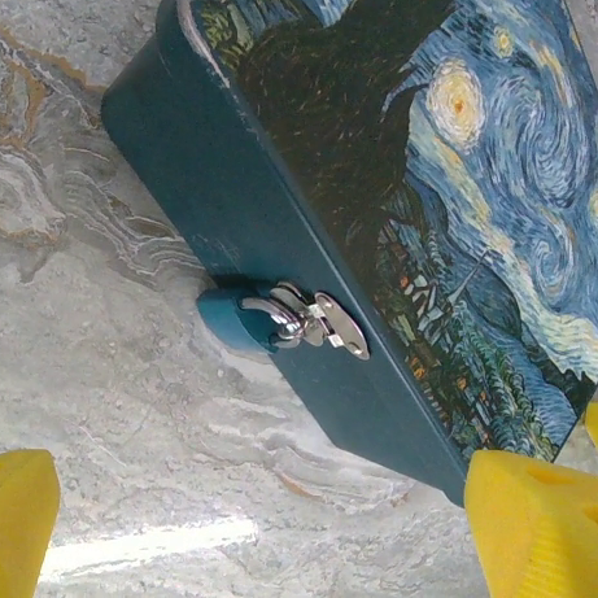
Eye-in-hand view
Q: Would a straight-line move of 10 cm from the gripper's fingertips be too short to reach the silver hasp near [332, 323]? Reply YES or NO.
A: NO
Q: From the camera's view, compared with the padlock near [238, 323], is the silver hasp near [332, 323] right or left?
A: right
